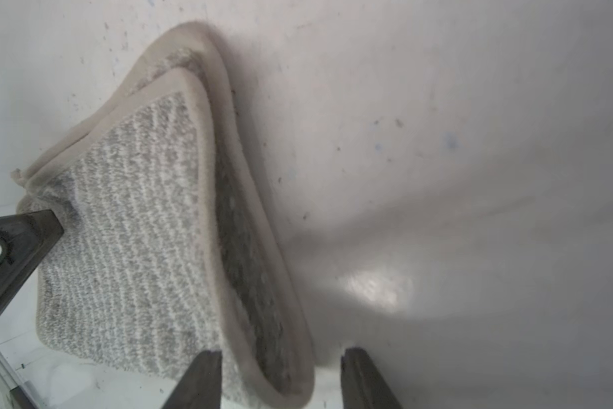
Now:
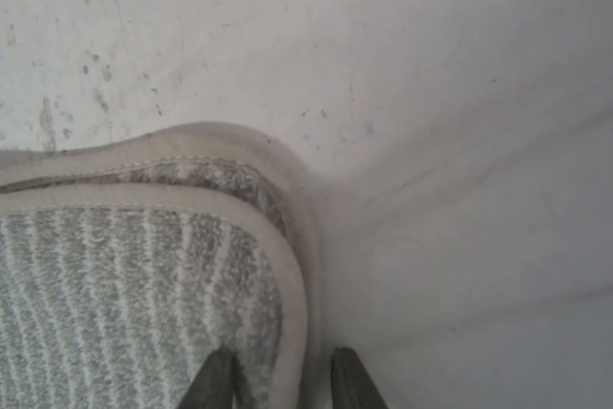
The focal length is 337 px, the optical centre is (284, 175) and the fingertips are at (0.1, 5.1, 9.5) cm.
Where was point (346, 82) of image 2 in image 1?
[425, 89]
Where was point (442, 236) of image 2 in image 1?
[536, 277]
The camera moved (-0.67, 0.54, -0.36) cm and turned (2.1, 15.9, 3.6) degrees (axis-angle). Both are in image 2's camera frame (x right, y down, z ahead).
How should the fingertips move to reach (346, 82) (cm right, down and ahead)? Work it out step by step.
In image 1: (425, 89)
Lens distortion: small
Corrected for the turn = (425, 89) rotated by (-2.1, -15.9, -3.6) degrees = (319, 102)
Parallax in x = 319 - 346 = -27 px
Pixels from centre = 319 - 284 = 35 px
Depth = (focal length * move right - pixels from centre * move ahead) / parallax = (337 * (-0.67) - 35 * (-0.36)) / (-27) = (-225.79 - (-12.6)) / (-27) = -213.19 / (-27) = 7.9 cm
Right of the camera ≈ 1.4 cm
Down from the camera ≈ -2.0 cm
From the fingertips = (right, down, depth) - fingertips = (1.4, -2.0, 7.9) - (0.1, 5.1, 9.5) = (1.3, -7.1, -1.6) cm
Between the fingers? no
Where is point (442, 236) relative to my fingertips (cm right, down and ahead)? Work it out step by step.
In image 1: (536, 277)
Lens distortion: small
Corrected for the turn = (536, 277) rotated by (-2.1, -15.9, -3.6) degrees = (419, 263)
Parallax in y = 263 - 236 = 27 px
Pixels from centre = 263 - 175 = 88 px
Depth = (focal length * move down - pixels from centre * move ahead) / parallax = (337 * 0.54 - 88 * (-0.36)) / 27 = (181.98 - (-31.68)) / 27 = 213.66 / 27 = 7.9 cm
Right of the camera = (x - centre x) * depth / focal length = (442 - 284) * 7.9 / 337 = 3.7 cm
Down from the camera = (y - centre y) * depth / focal length = (236 - 175) * 7.9 / 337 = 1.4 cm
From the fingertips = (right, down, depth) - fingertips = (3.7, 1.4, 7.9) - (0.1, 5.1, 9.5) = (3.6, -3.7, -1.6) cm
Between the fingers? no
